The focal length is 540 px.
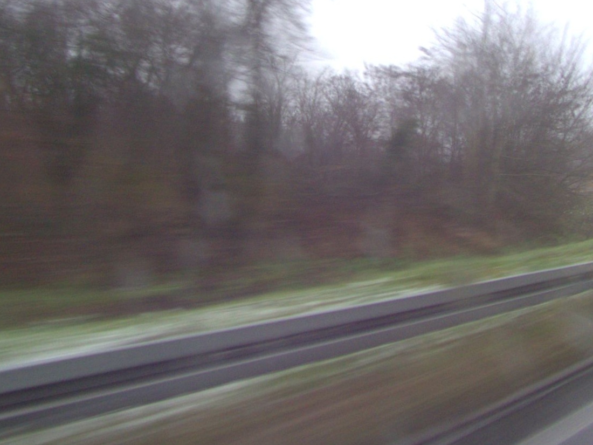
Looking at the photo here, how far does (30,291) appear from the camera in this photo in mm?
9098

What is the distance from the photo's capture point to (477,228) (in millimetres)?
17892

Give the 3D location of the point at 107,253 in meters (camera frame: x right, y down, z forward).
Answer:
(-4.14, 0.64, 11.92)

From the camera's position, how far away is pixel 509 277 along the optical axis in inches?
289

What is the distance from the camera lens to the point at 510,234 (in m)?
19.6

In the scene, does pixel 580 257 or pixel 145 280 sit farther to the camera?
pixel 145 280

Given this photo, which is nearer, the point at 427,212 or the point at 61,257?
the point at 61,257

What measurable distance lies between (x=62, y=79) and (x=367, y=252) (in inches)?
425

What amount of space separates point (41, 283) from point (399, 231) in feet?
31.3

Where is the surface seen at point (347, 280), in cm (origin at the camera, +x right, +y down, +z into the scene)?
(120, 128, 1245)

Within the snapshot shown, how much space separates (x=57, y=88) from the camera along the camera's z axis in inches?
675

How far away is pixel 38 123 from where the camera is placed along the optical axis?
15049 mm

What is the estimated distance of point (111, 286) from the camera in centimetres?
993

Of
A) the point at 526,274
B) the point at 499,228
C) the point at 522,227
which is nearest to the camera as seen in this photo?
the point at 526,274

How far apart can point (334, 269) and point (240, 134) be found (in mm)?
4800

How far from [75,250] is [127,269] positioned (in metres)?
1.26

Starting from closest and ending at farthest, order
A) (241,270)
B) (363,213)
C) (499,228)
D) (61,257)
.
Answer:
1. (61,257)
2. (241,270)
3. (363,213)
4. (499,228)

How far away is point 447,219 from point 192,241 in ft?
28.2

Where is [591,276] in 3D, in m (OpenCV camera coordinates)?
(3.30, 0.58, 5.93)

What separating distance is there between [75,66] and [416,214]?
35.4ft

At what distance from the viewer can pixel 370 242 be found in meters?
14.4

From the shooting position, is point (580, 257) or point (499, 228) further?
point (499, 228)

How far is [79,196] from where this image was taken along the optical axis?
12.0m
